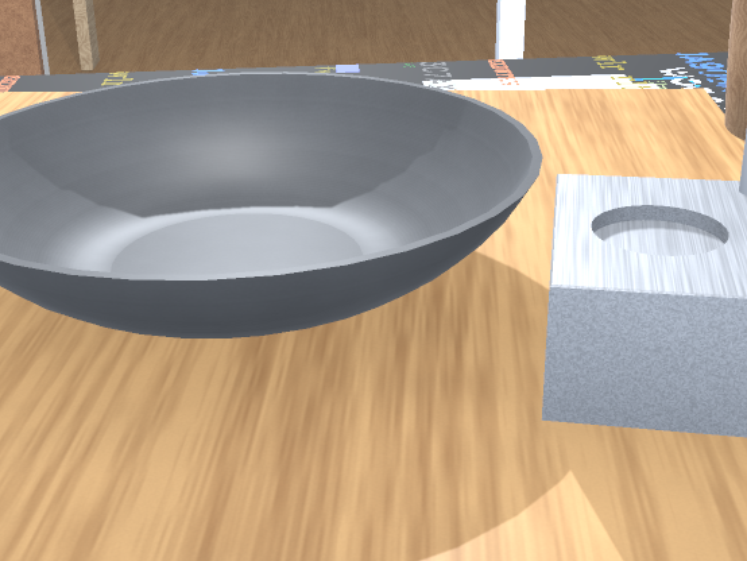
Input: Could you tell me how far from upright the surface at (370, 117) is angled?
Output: 39°
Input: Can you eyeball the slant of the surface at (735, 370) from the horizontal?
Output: 90°
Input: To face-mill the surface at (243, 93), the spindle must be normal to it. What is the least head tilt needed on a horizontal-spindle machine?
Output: 31°
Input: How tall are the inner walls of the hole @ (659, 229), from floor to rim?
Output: 0.4 cm
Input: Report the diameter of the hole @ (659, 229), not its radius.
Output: 3.4 cm
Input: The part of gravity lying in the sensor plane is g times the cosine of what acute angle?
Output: 25°
